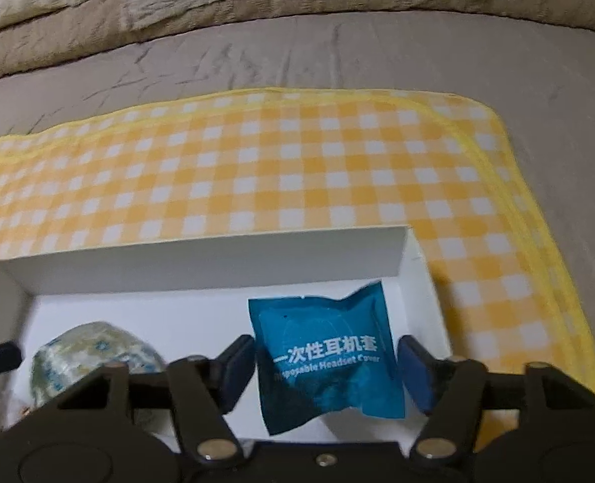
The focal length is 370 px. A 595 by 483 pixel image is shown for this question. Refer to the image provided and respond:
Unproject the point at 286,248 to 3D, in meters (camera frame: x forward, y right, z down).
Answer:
(0.229, -0.007, 0.004)

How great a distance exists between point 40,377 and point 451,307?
27.1cm

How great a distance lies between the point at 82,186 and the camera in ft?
1.14

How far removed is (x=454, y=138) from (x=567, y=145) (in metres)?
0.14

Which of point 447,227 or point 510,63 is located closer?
point 447,227

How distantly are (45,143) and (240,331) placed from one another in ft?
1.34

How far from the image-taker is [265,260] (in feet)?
0.77

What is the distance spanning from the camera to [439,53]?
46.0 centimetres

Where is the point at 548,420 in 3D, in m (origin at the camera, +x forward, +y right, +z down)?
(0.053, 0.047, 0.034)

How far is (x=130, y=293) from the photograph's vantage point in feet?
0.84

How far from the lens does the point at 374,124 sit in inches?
13.91

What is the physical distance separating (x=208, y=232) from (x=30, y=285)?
165mm

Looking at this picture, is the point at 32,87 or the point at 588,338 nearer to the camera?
the point at 588,338

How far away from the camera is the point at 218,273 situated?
243 mm

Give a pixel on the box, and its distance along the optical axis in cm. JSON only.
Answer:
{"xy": [202, 263], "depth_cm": 23.7}

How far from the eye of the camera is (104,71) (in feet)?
1.78

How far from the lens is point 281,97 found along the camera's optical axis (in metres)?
0.39

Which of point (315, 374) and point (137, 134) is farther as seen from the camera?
point (137, 134)

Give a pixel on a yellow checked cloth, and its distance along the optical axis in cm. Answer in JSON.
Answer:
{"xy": [271, 163], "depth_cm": 33.2}

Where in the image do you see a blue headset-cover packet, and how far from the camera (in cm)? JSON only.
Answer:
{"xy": [326, 361], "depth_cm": 12.8}
